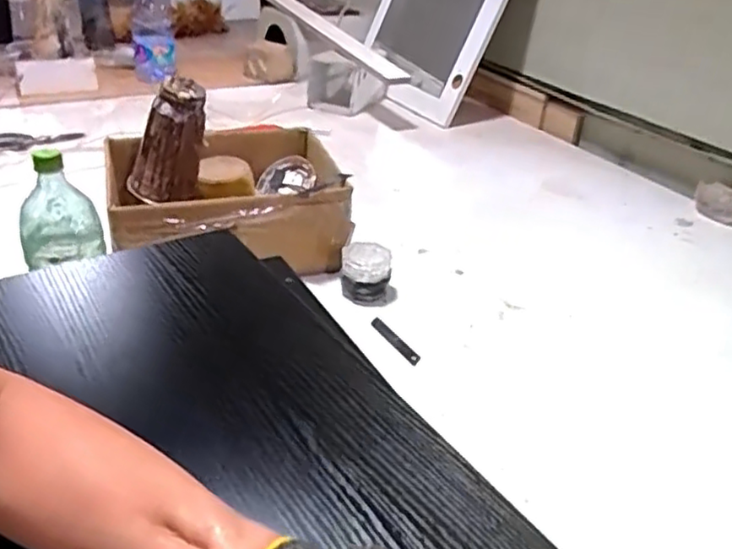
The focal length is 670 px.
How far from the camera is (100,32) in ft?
6.943

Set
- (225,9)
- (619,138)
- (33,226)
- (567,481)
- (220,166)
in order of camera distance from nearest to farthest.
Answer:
1. (33,226)
2. (567,481)
3. (220,166)
4. (619,138)
5. (225,9)

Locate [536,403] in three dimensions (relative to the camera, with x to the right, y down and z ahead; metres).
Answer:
(0.229, 0.173, 0.895)

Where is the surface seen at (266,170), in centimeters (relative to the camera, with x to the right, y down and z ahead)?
(-16.5, -17.3, 111.0)

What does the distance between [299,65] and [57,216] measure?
48.29 inches

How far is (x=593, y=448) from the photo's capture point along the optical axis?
0.855m

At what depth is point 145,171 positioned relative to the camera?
89.3cm

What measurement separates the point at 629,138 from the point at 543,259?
2.029 ft

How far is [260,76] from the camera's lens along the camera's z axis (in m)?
1.958

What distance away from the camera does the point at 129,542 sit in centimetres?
31.8

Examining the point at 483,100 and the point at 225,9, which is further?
the point at 225,9

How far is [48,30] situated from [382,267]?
1259mm

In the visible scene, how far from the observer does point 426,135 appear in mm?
1560

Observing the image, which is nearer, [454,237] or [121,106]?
[454,237]

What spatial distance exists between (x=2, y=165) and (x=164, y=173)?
1.958 ft

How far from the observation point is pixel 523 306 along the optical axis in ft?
3.009

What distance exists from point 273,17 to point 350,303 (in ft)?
5.099

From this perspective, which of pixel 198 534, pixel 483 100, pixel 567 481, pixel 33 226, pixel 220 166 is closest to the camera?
pixel 198 534

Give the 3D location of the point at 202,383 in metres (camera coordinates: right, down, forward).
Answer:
(-0.173, 0.115, 0.706)

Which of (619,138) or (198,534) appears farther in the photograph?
(619,138)

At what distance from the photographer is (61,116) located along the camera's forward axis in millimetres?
1592

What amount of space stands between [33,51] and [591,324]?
155.3cm

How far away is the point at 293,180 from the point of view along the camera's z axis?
1.113 m
